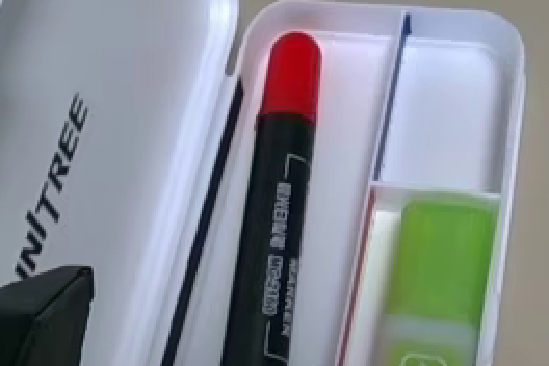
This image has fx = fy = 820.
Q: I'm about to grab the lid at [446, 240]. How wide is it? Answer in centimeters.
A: 2.5cm
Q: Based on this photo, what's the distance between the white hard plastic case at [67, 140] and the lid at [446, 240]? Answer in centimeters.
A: 10.3cm
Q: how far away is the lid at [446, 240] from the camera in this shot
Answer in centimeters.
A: 22.4cm
